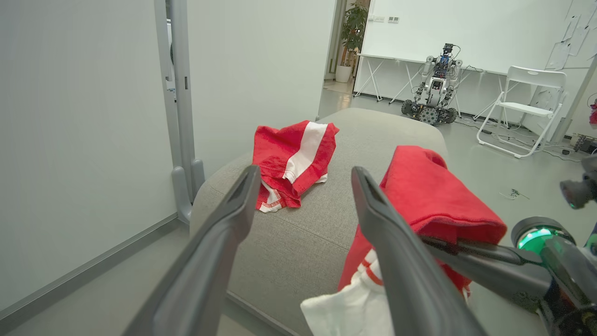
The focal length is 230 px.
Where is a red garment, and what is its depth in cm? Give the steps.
Location: (293, 152)
Edge pixels: (294, 124), (300, 206)
Size in the image = √((300 − 294)² + (206 − 124)²) = 82 px
Actual size ≈ 15.4 cm
Distance = focal length × actual size ÷ size in the image = 230 × 15.4 ÷ 82 = 43.2 cm
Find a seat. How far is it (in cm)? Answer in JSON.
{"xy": [544, 78], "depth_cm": 158.5}
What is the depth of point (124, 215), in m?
0.585
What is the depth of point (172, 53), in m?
0.586
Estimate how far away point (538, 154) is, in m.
2.058
